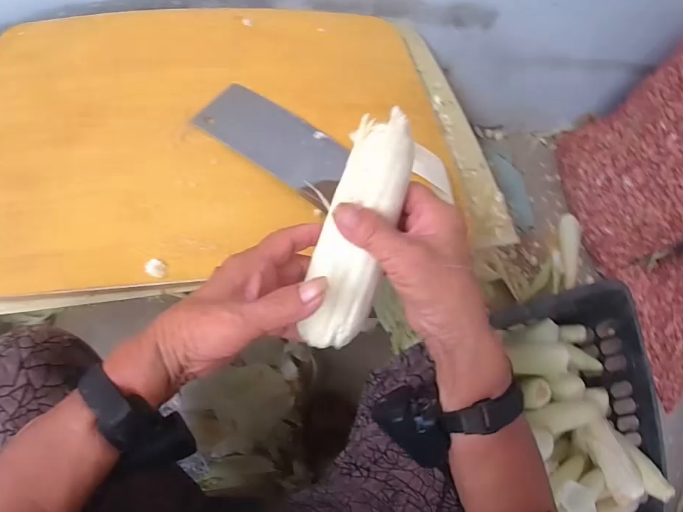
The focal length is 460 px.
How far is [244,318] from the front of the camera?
0.254 meters

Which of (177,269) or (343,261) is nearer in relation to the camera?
(343,261)

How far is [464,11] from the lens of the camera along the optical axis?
0.691m

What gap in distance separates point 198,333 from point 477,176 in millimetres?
454

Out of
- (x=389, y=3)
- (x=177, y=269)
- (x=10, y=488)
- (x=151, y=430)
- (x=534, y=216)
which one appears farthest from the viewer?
(x=534, y=216)

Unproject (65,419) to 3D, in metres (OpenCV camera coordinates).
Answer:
(-0.166, 0.103, 0.228)

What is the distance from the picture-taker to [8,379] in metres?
0.249

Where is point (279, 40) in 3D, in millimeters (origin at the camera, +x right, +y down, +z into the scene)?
(-78, -288, 558)

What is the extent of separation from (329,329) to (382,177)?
10.8 cm

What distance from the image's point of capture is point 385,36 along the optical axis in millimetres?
632

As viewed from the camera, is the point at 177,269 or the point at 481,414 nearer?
the point at 481,414

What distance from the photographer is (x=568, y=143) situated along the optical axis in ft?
3.209

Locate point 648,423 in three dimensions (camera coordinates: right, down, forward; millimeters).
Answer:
(508, 269, 578)

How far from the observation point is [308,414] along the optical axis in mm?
693

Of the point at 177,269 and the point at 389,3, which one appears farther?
the point at 389,3

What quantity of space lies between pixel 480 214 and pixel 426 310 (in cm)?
31.9

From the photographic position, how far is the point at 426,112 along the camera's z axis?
0.596m

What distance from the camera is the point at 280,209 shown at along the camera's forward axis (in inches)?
18.34

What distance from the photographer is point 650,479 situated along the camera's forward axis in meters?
0.517

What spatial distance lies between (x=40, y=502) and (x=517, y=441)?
0.321 meters

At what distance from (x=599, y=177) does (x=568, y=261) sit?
0.642ft

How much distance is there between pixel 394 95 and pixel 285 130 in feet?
0.577

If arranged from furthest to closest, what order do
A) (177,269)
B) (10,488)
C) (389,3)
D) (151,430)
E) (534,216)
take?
1. (534,216)
2. (389,3)
3. (177,269)
4. (151,430)
5. (10,488)
